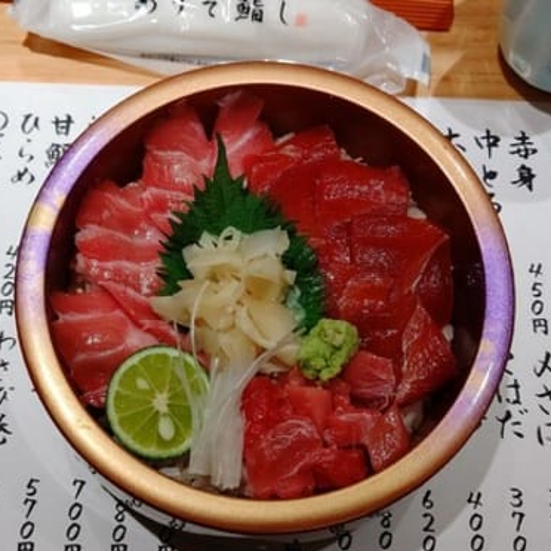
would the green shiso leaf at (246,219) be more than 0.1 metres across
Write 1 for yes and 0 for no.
0
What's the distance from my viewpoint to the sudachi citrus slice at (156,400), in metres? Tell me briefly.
The depth of the sudachi citrus slice at (156,400) is 0.420 metres.
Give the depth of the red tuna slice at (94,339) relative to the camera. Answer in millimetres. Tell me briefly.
The red tuna slice at (94,339) sits 440 millimetres from the camera.
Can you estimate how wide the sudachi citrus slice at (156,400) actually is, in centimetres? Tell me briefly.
Measured across, the sudachi citrus slice at (156,400) comes to 4.0 centimetres.
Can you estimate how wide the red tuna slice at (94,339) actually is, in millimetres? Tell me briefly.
The width of the red tuna slice at (94,339) is 37 millimetres.
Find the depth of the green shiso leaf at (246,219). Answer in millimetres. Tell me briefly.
From the viewpoint of this photo, the green shiso leaf at (246,219) is 445 millimetres away.
